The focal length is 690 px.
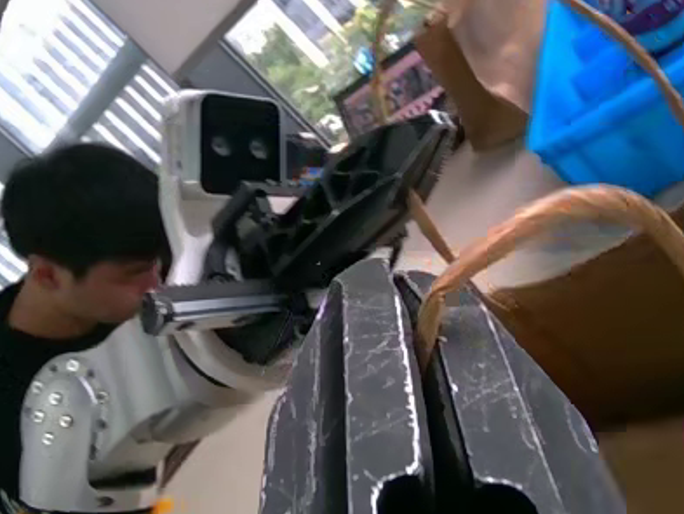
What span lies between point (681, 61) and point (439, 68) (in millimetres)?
314

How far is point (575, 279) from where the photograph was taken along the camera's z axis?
0.292m

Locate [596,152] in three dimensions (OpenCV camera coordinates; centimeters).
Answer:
(17.2, -7.1, 46.2)

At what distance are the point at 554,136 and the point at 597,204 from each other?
0.404 metres

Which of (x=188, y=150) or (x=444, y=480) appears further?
(x=188, y=150)

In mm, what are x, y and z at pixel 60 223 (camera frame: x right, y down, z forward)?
(-333, -40, 807)

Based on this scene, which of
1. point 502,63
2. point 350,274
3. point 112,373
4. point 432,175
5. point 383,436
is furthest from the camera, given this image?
point 502,63

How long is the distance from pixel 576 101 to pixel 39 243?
24.68 inches

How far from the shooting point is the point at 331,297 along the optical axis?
8.3 cm

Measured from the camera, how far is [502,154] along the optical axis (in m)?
0.687

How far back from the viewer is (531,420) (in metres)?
0.066

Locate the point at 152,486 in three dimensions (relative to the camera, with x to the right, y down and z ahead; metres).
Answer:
(-0.088, 0.106, 0.324)

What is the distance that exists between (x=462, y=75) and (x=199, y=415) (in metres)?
0.502

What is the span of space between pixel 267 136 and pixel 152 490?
172 millimetres

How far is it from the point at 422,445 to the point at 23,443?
0.949 ft

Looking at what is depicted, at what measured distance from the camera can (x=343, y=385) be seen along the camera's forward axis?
0.224ft

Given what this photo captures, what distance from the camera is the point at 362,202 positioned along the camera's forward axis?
7.86 inches

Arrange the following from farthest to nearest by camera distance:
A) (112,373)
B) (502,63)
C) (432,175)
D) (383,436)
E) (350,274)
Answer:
(502,63)
(112,373)
(432,175)
(350,274)
(383,436)

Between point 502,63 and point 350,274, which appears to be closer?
point 350,274

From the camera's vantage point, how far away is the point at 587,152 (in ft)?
1.522

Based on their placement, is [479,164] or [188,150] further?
[479,164]

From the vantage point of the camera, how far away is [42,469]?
0.301 metres

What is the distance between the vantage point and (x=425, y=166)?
19.2 centimetres
